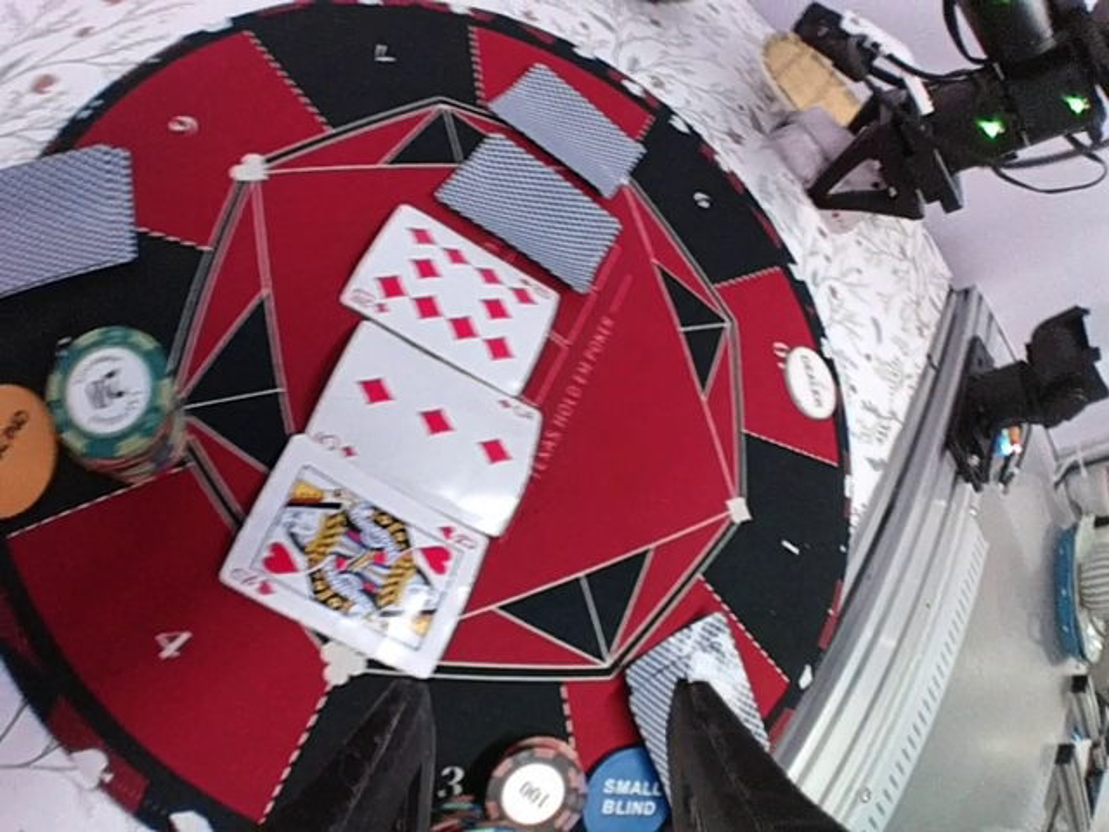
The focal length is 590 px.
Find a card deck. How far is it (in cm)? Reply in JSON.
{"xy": [418, 423], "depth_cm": 21.9}
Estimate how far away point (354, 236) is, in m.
0.239
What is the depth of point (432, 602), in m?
0.208
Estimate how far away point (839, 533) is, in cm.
33.1
